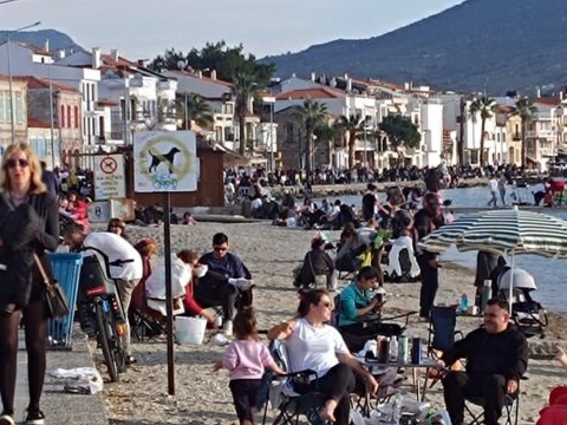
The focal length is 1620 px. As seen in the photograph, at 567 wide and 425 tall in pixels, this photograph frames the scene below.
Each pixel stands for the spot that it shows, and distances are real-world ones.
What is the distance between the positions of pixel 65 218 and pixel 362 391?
573 cm

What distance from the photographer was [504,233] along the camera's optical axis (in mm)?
18787

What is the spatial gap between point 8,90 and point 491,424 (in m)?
66.9

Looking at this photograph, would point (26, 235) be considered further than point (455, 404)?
No

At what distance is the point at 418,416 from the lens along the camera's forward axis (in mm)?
11634

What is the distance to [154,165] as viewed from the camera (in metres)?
11.5

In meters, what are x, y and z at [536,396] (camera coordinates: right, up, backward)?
(2.59, -1.88, -16.45)

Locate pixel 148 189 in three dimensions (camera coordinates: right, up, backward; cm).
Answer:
(-95, 16, -1151)

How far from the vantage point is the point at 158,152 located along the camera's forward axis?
37.8 feet

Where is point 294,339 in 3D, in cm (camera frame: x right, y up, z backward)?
(8, -91, -1160)

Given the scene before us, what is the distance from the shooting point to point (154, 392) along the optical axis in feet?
43.7

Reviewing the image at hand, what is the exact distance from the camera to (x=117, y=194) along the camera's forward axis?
103 feet

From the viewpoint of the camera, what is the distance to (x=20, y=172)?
29.5 feet

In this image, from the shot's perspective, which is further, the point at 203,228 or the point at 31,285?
the point at 203,228

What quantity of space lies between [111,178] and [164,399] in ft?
60.8

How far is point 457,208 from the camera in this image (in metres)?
70.7

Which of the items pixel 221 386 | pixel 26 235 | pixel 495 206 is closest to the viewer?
pixel 26 235

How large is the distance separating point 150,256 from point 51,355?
4548 mm

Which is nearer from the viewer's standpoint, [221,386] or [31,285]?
[31,285]

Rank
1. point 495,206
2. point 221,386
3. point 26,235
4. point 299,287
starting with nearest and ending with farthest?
point 26,235, point 221,386, point 299,287, point 495,206

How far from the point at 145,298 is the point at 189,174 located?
17.9ft

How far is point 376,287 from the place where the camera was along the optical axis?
17.4 meters

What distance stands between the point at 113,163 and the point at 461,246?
12.9 meters
